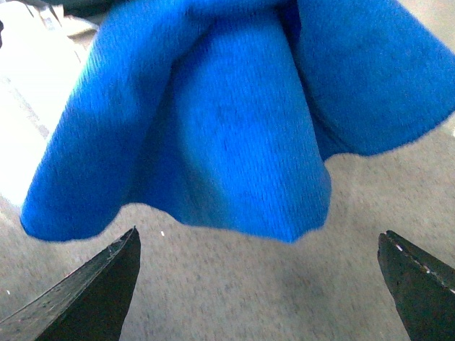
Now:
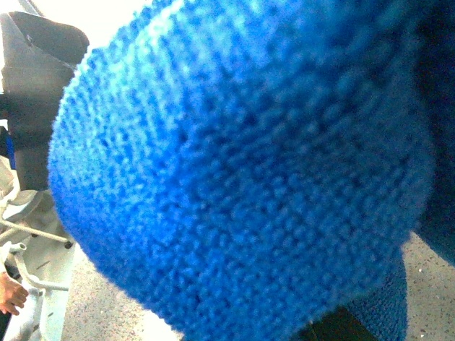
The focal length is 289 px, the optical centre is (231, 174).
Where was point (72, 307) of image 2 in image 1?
out of view
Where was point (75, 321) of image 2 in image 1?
out of view
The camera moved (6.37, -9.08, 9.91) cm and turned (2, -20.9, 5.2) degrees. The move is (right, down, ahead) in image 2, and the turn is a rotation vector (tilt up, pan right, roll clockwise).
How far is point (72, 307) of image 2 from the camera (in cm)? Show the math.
Match in image 1: out of view, so can't triangulate
Depth ~ 43.6 cm
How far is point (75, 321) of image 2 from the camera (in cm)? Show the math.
Match in image 1: out of view, so can't triangulate
Depth ~ 41.1 cm
